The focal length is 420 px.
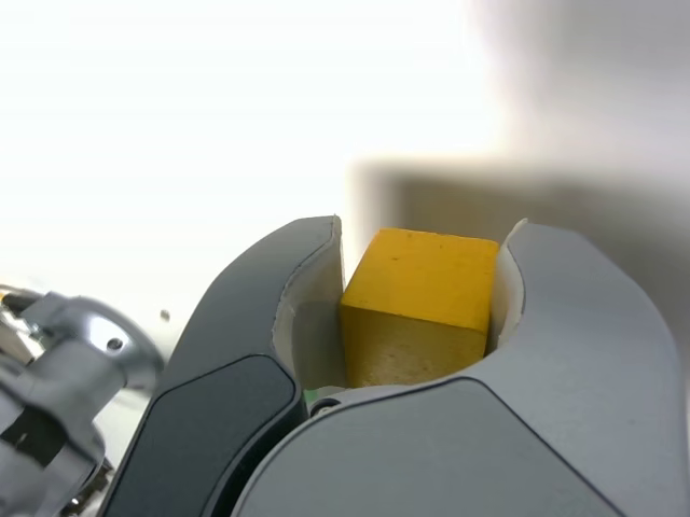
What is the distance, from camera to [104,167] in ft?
0.79

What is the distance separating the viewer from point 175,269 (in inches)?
10.81

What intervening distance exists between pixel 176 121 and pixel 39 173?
0.435 feet

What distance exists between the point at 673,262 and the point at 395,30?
0.13 m

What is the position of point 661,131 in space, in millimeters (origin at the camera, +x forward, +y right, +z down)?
(132, 101, -40)

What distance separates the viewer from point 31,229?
31.2 cm

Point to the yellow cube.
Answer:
[423,305]

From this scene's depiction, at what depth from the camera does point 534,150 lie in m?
0.15

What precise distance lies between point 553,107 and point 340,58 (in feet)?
0.25

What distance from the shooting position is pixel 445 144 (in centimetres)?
16.0

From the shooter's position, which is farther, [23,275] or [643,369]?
[23,275]

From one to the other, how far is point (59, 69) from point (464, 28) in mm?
196

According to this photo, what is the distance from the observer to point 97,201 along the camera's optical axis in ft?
0.86

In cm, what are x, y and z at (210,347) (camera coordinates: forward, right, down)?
(7.8, -2.4, 1.7)

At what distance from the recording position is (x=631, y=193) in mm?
146

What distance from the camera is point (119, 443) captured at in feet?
1.87

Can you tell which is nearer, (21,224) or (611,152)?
(611,152)

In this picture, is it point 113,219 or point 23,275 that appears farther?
point 23,275
